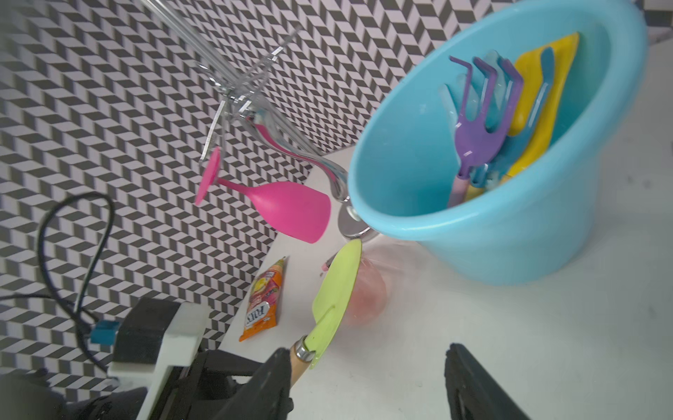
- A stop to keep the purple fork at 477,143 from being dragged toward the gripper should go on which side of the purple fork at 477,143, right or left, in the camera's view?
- left
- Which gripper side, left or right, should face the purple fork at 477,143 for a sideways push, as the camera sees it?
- right
